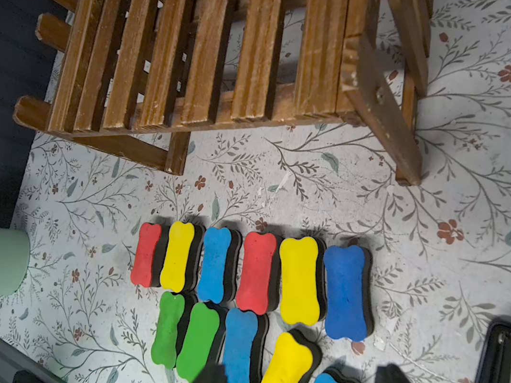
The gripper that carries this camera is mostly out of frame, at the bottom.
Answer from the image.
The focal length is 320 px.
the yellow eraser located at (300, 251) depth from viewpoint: 29 cm
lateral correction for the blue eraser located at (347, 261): right
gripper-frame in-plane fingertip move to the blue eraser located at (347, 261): right: 4 cm, then down: 8 cm
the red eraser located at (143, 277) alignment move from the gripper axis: left: 19 cm, then down: 16 cm
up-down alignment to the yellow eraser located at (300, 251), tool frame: down: 9 cm
